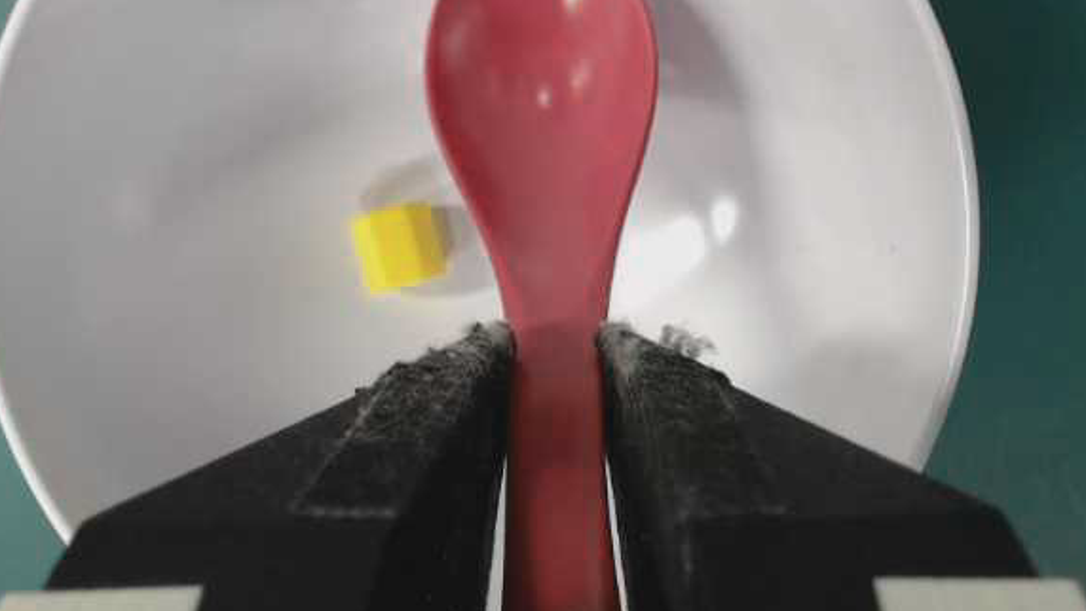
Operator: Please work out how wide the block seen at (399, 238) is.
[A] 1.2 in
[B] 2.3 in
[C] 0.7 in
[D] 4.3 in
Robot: C
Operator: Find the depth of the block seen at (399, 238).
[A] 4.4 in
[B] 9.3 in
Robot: B
